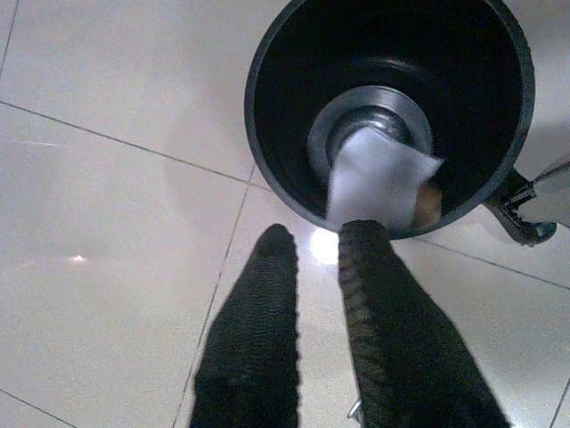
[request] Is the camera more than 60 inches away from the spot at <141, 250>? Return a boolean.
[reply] False
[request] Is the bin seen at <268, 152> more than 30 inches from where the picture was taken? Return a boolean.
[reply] False
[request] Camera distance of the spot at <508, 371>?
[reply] Approx. 20.3 inches
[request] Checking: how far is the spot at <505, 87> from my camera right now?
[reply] Approx. 12.6 inches
